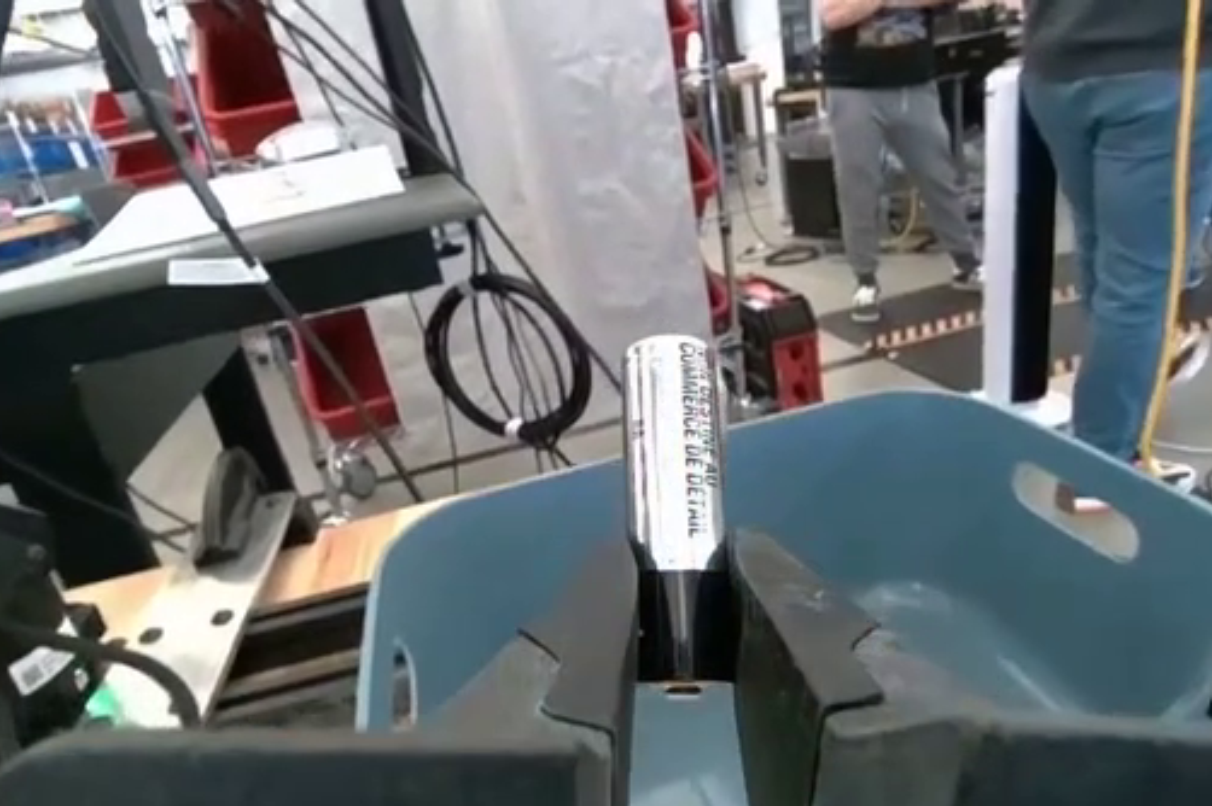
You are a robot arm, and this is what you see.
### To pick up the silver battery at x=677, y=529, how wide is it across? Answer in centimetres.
1.3 centimetres

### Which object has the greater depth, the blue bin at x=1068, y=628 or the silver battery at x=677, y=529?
The blue bin

